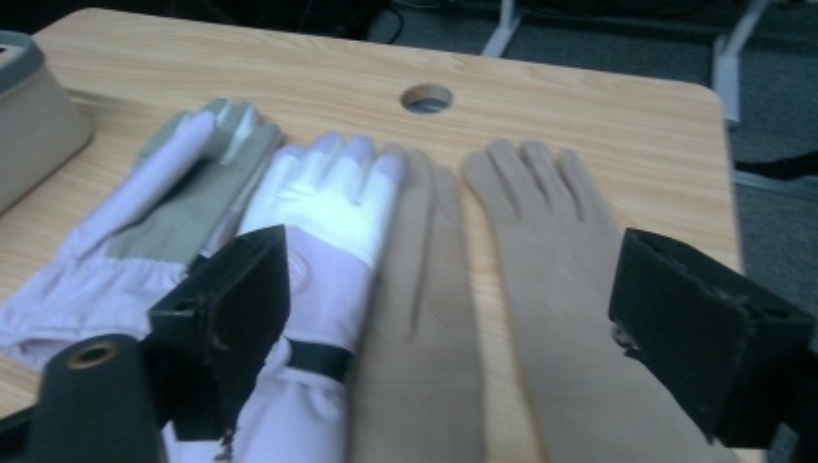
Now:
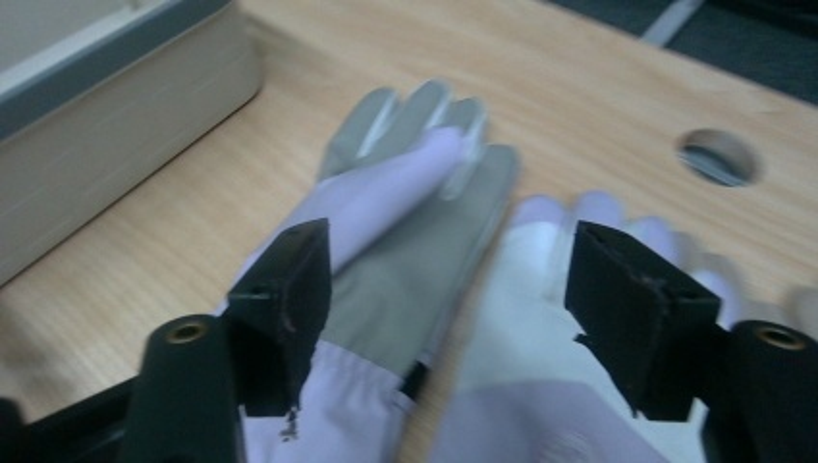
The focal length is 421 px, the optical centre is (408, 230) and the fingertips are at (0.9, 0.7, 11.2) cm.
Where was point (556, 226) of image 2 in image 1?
[292, 159]
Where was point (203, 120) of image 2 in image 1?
[42, 164]
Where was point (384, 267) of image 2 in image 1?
[177, 209]
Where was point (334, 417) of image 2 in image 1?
[134, 292]
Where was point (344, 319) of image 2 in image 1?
[146, 244]
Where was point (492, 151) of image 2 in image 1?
[259, 128]
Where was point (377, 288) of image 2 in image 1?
[170, 222]
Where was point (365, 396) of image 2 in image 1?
[159, 280]
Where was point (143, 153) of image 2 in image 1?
out of view
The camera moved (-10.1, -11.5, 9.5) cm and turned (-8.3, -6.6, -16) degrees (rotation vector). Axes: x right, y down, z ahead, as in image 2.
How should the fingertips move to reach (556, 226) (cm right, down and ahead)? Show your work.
Match in image 1: (292, 159)
Lens distortion: small
Corrected for the turn = (292, 159) rotated by (8.3, 6.6, 16) degrees = (371, 74)
Disparity in x = 371 − 556 = -185 px
Pixels from centre = 371 − 408 = -37 px
Depth = (focal length × move right − pixels from centre × move ahead) / disparity = (421 × (-10.1) − (-37) × 9.5) / (-185) = (-4252.1 − (-351.5)) / (-185) = -3900.6 / (-185) = 21.1 cm
Right of the camera = (x − centre x) × depth / focal length = (556 − 408) × 21.1 / 421 = 7.4 cm
Down from the camera = (y − centre y) × depth / focal length = (226 − 230) × 21.1 / 421 = -0.2 cm
Offset = (right, down, depth) − fingertips = (7.4, -0.2, 21.1) − (0.9, 0.7, 11.2) = (6.5, -0.9, 9.9) cm
Between the fingers? no
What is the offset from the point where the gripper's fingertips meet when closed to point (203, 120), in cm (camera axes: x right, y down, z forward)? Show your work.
Match in image 1: (42, 164)
Lens distortion: small
Corrected for the turn = (42, 164) rotated by (8.3, 6.6, 16) degrees = (142, 19)
Disparity in y = 19 − 120 = -101 px
Pixels from centre = 19 − 230 = -211 px
Depth = (focal length × move down − pixels from centre × move ahead) / disparity = (421 × (-11.5) − (-211) × 9.5) / (-101) = (-4841.5 − (-2004.5)) / (-101) = -2837 / (-101) = 28.1 cm
Right of the camera = (x − centre x) × depth / focal length = (203 − 408) × 28.1 / 421 = -13.7 cm
Down from the camera = (y − centre y) × depth / focal length = (120 − 230) × 28.1 / 421 = -7.3 cm
Offset = (right, down, depth) − fingertips = (-13.7, -7.3, 28.1) − (0.9, 0.7, 11.2) = (-14.6, -8.0, 16.9) cm
Between the fingers? no
